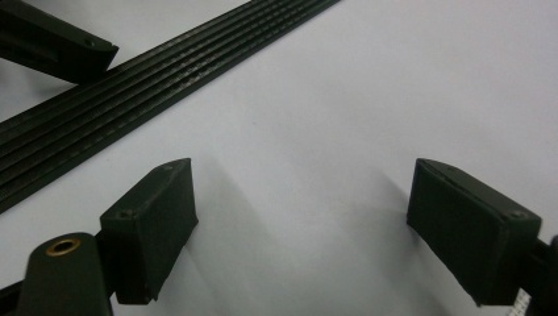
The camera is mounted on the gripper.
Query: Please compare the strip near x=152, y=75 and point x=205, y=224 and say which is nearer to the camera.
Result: point x=205, y=224
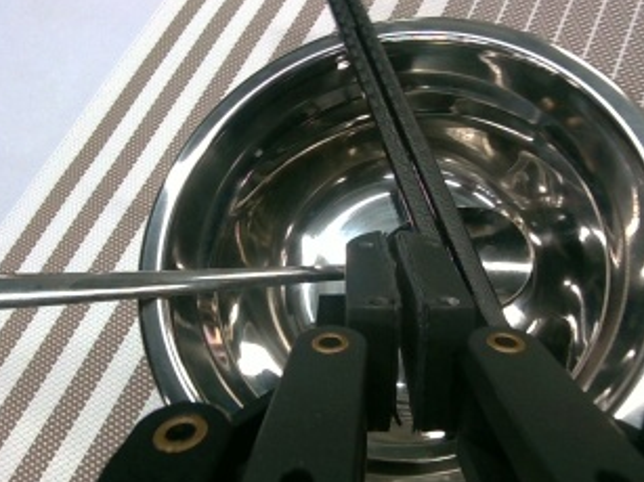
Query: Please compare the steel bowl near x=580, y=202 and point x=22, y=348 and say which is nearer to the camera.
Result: steel bowl near x=580, y=202
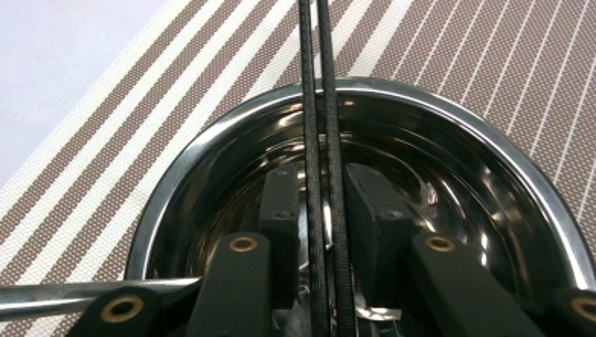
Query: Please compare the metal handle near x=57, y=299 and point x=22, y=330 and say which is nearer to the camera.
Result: metal handle near x=57, y=299
